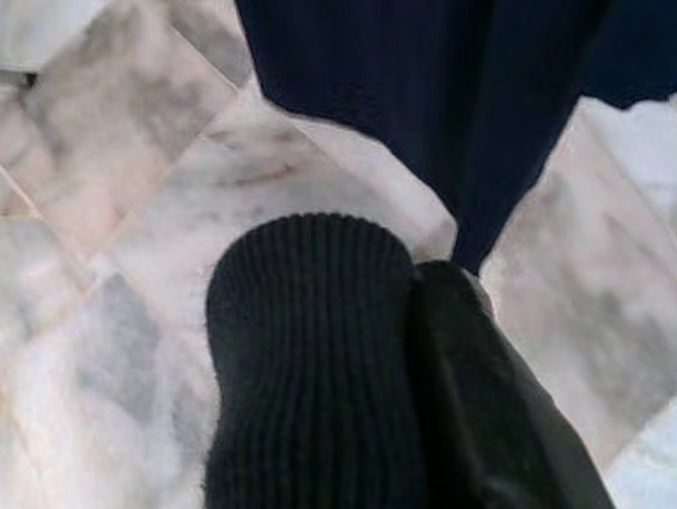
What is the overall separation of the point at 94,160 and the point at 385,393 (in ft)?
2.844

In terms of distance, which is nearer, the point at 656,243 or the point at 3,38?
the point at 656,243

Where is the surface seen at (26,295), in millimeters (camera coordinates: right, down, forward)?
(-412, 55, 767)

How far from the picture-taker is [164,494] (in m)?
0.667

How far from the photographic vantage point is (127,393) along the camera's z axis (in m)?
0.712

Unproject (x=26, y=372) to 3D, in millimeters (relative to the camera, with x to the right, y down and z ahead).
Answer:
(-390, 148, 728)

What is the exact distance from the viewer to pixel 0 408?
2.337 feet

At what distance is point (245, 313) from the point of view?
7.4 cm

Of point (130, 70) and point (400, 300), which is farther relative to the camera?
point (130, 70)

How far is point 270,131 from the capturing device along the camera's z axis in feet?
2.756

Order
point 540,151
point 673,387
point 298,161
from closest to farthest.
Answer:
1. point 540,151
2. point 673,387
3. point 298,161

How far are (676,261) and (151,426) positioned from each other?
0.641 m

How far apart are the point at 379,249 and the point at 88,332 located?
29.39 inches

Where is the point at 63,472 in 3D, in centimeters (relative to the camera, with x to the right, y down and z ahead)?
(-31.9, 25.3, 68.1)

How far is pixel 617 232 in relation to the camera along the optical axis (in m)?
0.758

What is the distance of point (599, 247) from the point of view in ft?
2.466

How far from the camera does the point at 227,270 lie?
0.080 meters

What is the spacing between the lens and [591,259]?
74.6 cm

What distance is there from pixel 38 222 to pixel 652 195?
31.47 inches

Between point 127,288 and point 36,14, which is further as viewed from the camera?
point 36,14

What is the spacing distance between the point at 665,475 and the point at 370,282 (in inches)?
27.69

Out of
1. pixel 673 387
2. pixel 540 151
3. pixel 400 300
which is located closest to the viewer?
pixel 400 300

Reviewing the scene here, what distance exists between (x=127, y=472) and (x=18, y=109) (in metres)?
0.572
